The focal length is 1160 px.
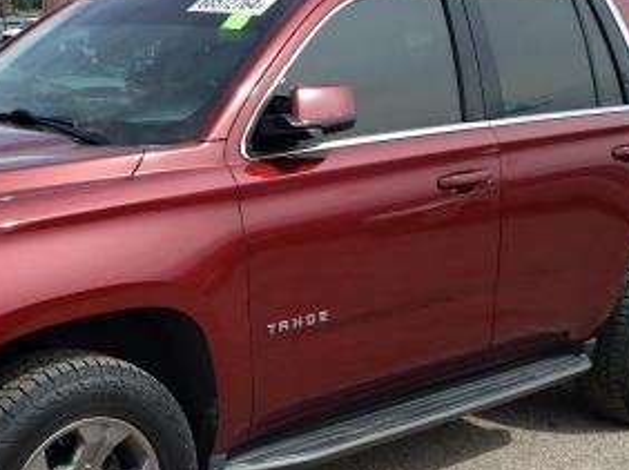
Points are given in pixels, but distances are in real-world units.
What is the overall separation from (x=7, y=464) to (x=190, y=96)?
1.35 meters

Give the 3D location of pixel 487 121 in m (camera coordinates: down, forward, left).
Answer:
(-0.41, 4.35, -0.62)

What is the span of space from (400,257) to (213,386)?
0.85m

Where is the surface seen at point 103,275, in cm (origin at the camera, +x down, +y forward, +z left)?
(11, 309, 57)

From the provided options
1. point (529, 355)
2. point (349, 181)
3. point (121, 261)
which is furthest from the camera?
point (529, 355)

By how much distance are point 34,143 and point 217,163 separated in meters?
0.57

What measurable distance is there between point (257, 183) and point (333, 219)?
12.5 inches

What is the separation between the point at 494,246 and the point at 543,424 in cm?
137

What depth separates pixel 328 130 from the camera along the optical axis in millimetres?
3643

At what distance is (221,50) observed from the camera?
3.83m

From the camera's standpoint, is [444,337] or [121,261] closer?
[121,261]

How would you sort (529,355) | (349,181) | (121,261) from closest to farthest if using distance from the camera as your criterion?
1. (121,261)
2. (349,181)
3. (529,355)

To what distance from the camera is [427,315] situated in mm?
4108

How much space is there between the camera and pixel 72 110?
386 centimetres

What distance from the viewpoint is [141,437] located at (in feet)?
10.7

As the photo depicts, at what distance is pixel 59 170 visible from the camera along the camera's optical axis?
3.17 metres

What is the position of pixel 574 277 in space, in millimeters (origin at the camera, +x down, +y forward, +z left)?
(170, 4730, -1007)

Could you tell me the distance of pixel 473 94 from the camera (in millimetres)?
4349

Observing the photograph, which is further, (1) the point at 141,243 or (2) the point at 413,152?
(2) the point at 413,152

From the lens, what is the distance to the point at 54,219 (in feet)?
9.94

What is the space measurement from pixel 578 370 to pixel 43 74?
94.7 inches

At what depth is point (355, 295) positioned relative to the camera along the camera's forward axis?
12.5 feet
